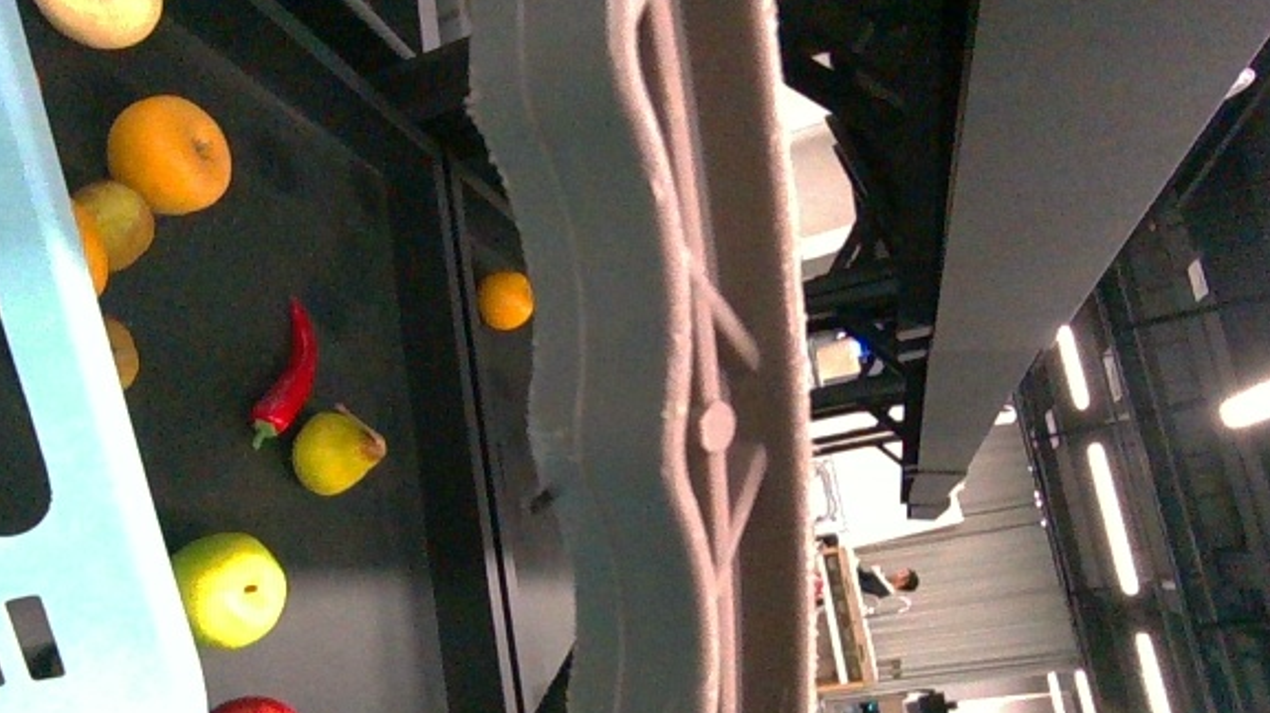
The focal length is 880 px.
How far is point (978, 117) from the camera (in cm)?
37.7
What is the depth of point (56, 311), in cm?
19.9
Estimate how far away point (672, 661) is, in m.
0.063
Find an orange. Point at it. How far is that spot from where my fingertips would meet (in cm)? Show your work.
Where the fingertips would meet: at (652, 655), depth ~ 10.2 cm
Orange: at (168, 148), depth ~ 60.3 cm
Forward = object depth - fingertip depth = 60.3 - 10.2 = 50.1 cm
Right of the fingertips ~ -29.0 cm
Down from the fingertips ~ -24.4 cm
Distance = sqrt(forward**2 + right**2 + down**2) = sqrt(50.1**2 + (-29.0)**2 + (-24.4)**2) = 62.8 cm
